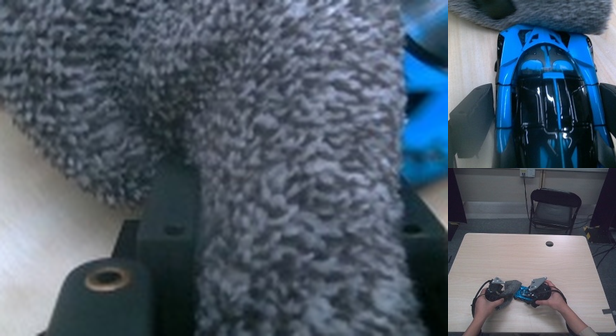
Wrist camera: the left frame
Operator: Depth-wise, the point at (52, 147) or the point at (120, 324): which comes first?
Robot: the point at (120, 324)
Operator: Depth-wise, the point at (446, 97) or the point at (292, 137): which comes first?
Robot: the point at (292, 137)
Operator: How far back from the lens is the point at (213, 225) (inches)?
Robot: 3.0 inches
Operator: Please report the distance between the lens and the grey cloth located at (251, 107). (Unit: inches)
Robot: 3.1 inches
